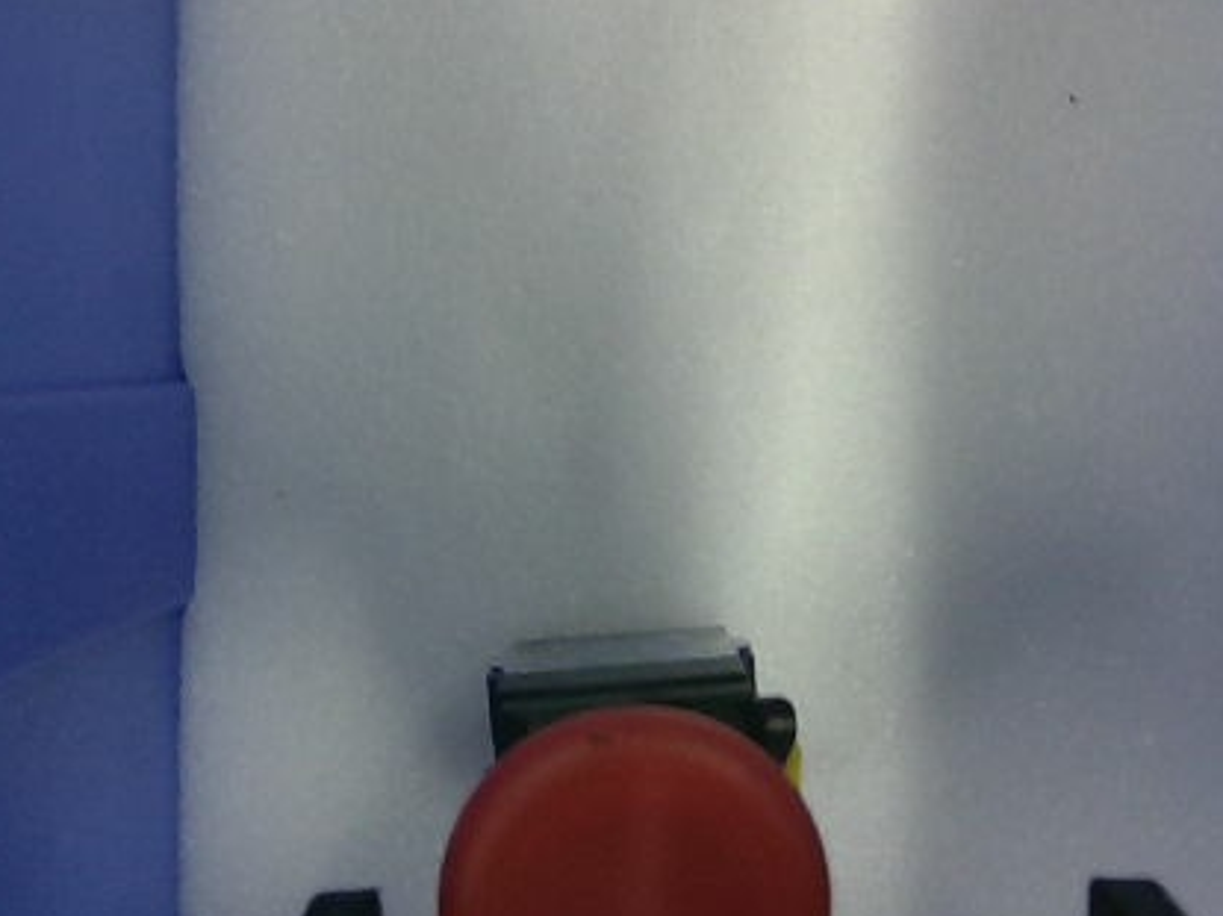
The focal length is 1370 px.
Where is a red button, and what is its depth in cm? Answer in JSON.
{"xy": [632, 888], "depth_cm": 14.0}
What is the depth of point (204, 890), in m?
0.21
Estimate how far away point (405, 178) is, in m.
0.20
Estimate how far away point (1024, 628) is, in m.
0.21
